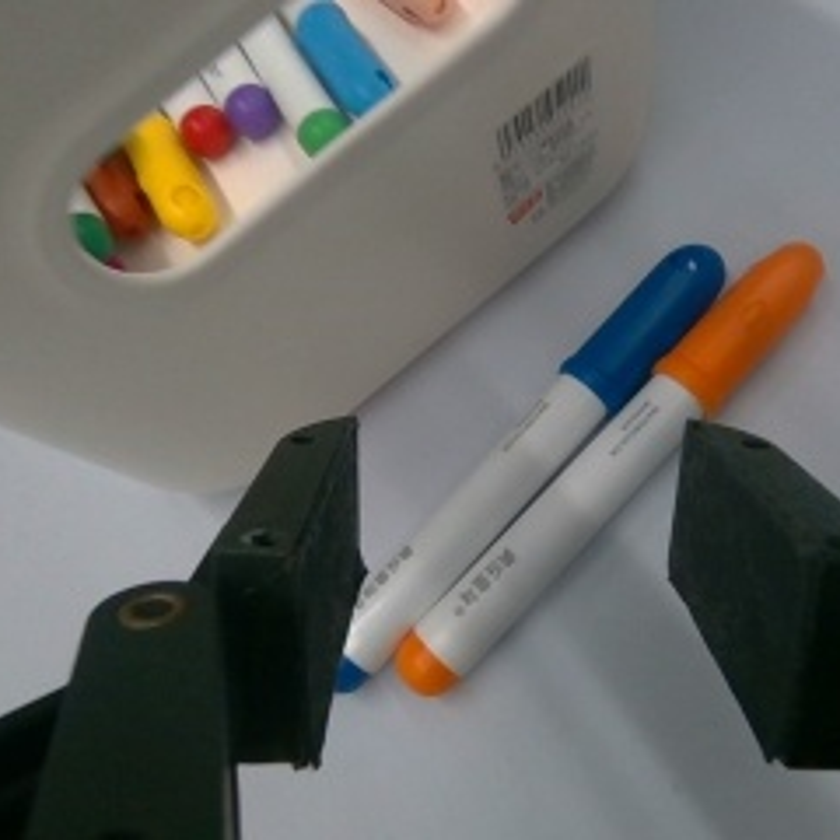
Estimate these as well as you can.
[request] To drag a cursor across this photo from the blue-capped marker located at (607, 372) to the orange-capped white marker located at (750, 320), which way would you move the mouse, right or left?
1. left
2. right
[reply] 2. right
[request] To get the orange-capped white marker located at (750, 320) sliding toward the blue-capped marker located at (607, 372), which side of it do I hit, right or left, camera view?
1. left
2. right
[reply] 2. right
